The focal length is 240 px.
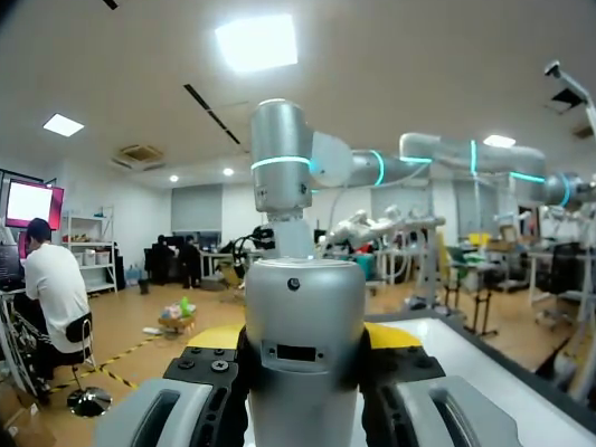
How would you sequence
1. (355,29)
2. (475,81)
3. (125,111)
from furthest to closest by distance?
(125,111)
(475,81)
(355,29)

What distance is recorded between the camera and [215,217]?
5.375 m

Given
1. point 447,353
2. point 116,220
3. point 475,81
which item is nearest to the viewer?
point 447,353

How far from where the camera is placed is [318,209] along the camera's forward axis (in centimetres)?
516.1

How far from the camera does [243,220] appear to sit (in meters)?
5.333

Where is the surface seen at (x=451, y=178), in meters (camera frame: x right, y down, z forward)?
(3.228, -0.969, 4.202)

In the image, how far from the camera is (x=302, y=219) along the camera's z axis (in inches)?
15.19

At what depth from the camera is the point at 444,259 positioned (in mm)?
3208

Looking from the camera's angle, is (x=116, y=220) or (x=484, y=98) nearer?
(x=484, y=98)

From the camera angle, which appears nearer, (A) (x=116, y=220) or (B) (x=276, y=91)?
(B) (x=276, y=91)

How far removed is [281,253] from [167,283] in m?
5.662

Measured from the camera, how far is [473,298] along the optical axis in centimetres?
272.7

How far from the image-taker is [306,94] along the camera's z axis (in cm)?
238.3

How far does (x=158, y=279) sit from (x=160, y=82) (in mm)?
4542

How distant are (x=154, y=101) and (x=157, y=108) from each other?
7.07 inches

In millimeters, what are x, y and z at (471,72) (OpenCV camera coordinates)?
(1702, -1526, 1515)

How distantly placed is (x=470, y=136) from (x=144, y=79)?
4525 millimetres

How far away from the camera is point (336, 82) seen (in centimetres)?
213.0

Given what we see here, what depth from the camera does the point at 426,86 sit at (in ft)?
6.503

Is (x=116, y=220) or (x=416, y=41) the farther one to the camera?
(x=116, y=220)

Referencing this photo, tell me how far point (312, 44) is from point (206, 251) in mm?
4717

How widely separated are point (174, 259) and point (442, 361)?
5710 millimetres

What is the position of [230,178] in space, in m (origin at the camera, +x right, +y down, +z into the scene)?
(-1.550, -1.040, 5.250)
